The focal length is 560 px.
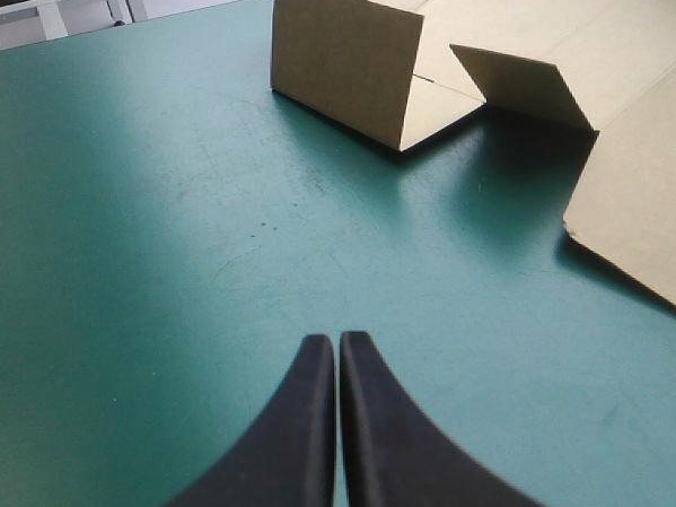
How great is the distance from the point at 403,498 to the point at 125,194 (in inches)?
16.63

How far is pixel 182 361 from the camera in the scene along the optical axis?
0.326 meters

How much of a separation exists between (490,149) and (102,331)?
1.054 ft

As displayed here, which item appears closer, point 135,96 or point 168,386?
point 168,386

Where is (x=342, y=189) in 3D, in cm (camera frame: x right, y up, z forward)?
(0.4, 5.0, 43.2)

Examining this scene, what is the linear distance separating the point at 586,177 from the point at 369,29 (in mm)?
196

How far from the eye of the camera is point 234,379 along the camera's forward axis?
1.037ft

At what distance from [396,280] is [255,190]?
0.143 metres

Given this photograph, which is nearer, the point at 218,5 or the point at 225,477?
the point at 225,477

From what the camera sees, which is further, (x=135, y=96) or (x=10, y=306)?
(x=135, y=96)

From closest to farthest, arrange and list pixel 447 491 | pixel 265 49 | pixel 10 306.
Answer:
1. pixel 447 491
2. pixel 10 306
3. pixel 265 49

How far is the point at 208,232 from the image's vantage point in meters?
0.405

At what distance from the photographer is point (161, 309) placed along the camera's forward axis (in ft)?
1.165

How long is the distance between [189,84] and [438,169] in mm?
284

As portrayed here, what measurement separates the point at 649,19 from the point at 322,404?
64.5 cm

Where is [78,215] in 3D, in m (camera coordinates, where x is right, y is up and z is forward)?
(-0.198, 0.030, 0.425)

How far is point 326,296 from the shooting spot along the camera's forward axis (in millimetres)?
356

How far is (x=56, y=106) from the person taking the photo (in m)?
0.544

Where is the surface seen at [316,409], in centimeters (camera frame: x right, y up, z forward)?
(-0.3, -2.4, 8.7)

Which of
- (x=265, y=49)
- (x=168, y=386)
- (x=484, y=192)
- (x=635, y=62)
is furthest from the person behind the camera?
(x=265, y=49)

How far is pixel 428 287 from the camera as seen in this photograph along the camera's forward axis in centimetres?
35.7

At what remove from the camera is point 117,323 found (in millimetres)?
349

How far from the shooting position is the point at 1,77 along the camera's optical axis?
596 millimetres
